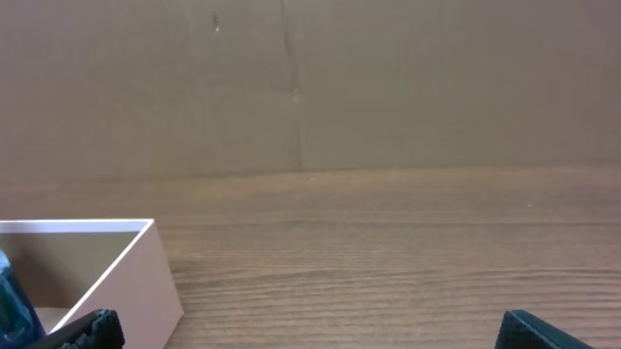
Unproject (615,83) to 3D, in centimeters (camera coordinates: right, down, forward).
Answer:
(40.9, -12.2, 53.7)

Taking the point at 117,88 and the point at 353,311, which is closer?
the point at 353,311

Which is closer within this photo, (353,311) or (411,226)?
(353,311)

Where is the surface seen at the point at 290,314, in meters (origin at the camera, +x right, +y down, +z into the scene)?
(-0.018, 0.128, 0.357)

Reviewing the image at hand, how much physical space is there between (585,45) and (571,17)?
4.2cm

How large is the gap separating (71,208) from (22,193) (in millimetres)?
145

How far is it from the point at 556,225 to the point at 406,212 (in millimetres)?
166

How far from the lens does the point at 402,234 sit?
0.457 m

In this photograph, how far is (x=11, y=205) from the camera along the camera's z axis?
62.5 cm

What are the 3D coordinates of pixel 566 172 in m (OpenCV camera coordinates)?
(0.361, -0.002, 0.561)

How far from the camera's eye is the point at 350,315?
1.145ft

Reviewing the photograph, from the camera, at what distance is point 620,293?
1.132ft

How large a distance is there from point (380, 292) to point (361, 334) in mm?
55

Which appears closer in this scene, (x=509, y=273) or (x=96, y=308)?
(x=96, y=308)

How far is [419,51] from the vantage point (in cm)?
54.6

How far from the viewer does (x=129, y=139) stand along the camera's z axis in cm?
65.3

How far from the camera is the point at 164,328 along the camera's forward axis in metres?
0.331

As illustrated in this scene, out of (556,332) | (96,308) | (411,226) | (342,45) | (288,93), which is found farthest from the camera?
(288,93)

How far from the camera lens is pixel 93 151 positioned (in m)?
0.671

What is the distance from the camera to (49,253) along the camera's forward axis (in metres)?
0.355

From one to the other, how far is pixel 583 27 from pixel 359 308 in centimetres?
46.1

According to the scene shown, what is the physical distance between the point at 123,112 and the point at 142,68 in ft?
0.273

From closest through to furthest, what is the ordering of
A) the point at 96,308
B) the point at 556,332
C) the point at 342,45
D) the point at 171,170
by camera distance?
the point at 556,332 < the point at 96,308 < the point at 342,45 < the point at 171,170
